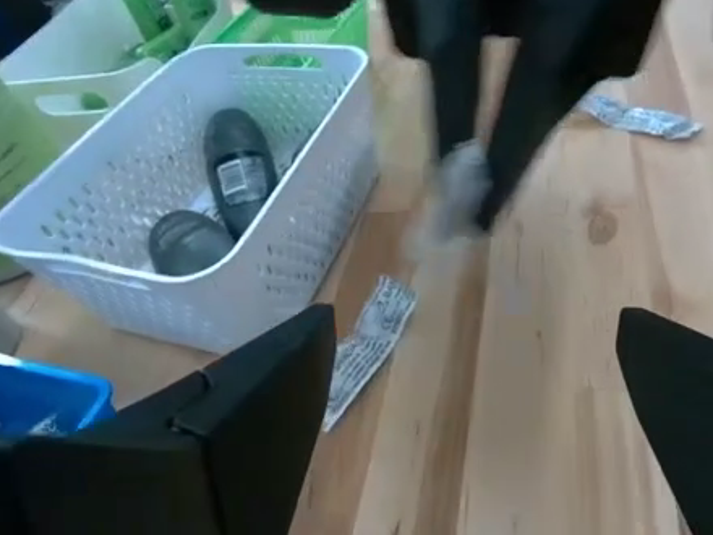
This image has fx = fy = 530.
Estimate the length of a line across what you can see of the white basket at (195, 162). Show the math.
Actual size ≈ 20.5 cm
Edge pixels: (96, 310), (368, 65)
Size in pixels = √((368 - 96)² + (310 - 65)²) = 366 px
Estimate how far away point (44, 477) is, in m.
0.037
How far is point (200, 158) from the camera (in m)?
0.383
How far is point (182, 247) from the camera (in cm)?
29.4
